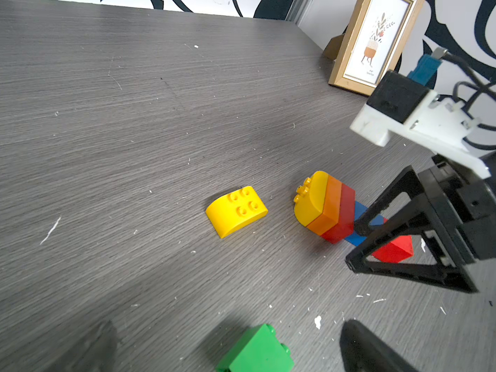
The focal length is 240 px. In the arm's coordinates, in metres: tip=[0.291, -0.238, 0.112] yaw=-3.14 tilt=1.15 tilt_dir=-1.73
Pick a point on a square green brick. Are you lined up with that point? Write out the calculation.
Square green brick: pixel (254, 369)
Going straight down, the gripper lands at: (180, 361)
Error right in the picture ≈ 0.043 m
Error up in the picture ≈ -0.006 m
Picture right, in the arm's axes = (cos(yaw), sin(yaw)) = (cos(-3.14), sin(-3.14)) = (-1.000, -0.002)
Picture up, in the arm's axes = (-sin(yaw), cos(yaw)) = (0.002, -1.000)
Move = error right × picture right + error up × picture up = 0.043 × (-1.000, -0.002) + (-0.006) × (0.002, -1.000) = (-0.043, 0.006) m
Goal = tip + move = (0.291, -0.238) + (-0.043, 0.006) = (0.248, -0.232) m
Length of the move = √((-0.043)² + 0.006²) = 0.043 m
Lined up (within 0.02 m)? 0.043 ≥ 0.02, so no
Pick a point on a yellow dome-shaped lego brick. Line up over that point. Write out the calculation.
Yellow dome-shaped lego brick: pixel (310, 196)
Going straight down, the gripper lands at: (180, 361)
Error right in the picture ≈ 0.119 m
Error up in the picture ≈ 0.142 m
Picture right, in the arm's axes = (cos(yaw), sin(yaw)) = (cos(-3.14), sin(-3.14)) = (-1.000, -0.002)
Picture up, in the arm's axes = (-sin(yaw), cos(yaw)) = (0.002, -1.000)
Move = error right × picture right + error up × picture up = 0.119 × (-1.000, -0.002) + 0.142 × (0.002, -1.000) = (-0.119, -0.142) m
Goal = tip + move = (0.291, -0.238) + (-0.119, -0.142) = (0.172, -0.380) m
Length of the move = √((-0.119)² + (-0.142)²) = 0.185 m
Lined up already (within 0.02 m)? 0.185 ≥ 0.02, so no
